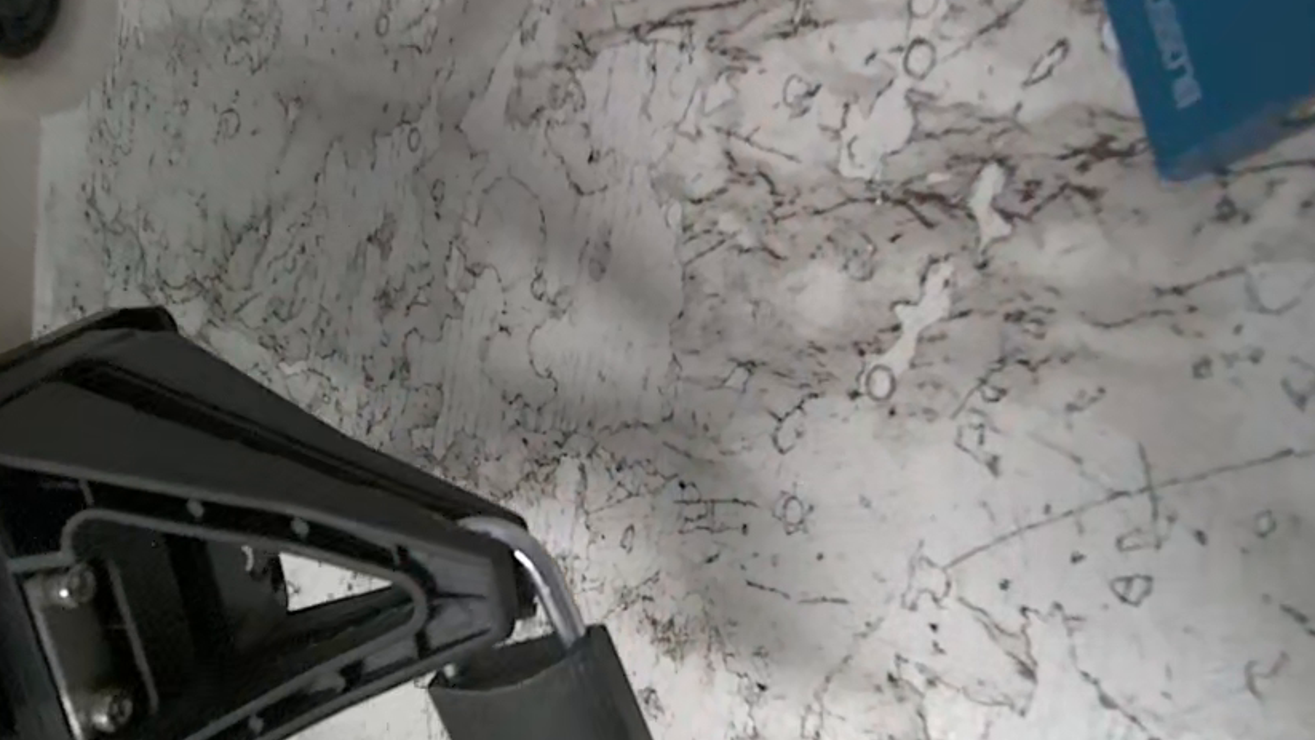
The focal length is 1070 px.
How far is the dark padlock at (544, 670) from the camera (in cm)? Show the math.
True size ~ 3.0 cm
Edge pixels: (440, 716), (611, 642)
Apparent size = sqrt((611 - 440)**2 + (716 - 642)**2) = 186 px
Distance from the camera = focal length * true size / apparent size = 1070 * 3.0 / 186 = 17.3 cm
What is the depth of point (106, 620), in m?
0.170
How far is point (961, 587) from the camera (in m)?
0.166
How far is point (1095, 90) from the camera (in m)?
0.148
